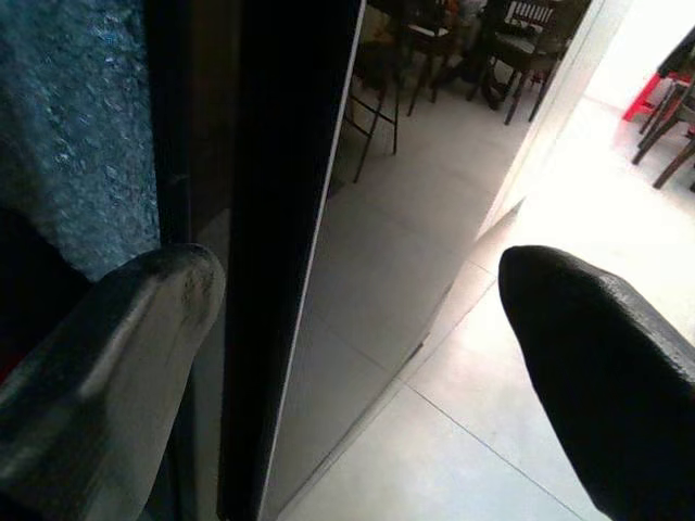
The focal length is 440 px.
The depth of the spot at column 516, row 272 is 9.6 centimetres.
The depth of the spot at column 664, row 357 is 6.0 centimetres.
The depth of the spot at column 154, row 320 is 7.0 centimetres.
